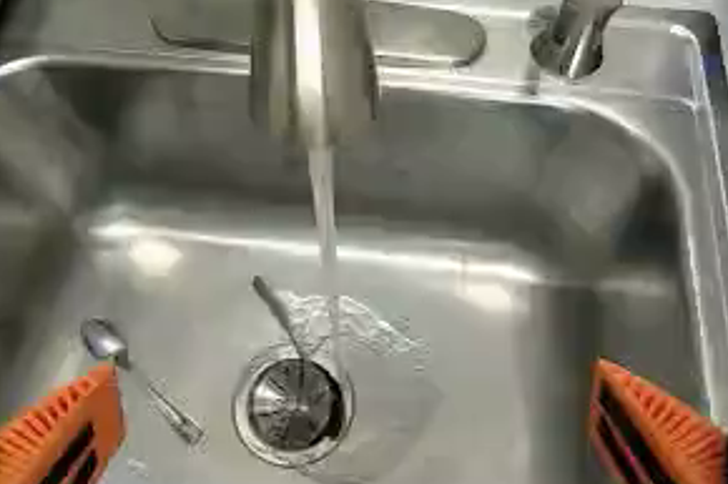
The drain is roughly 10.8 cm across.
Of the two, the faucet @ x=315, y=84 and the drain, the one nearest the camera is the faucet.
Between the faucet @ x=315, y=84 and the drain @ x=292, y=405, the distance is 41.4 cm.
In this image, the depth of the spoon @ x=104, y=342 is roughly 58.0 cm.
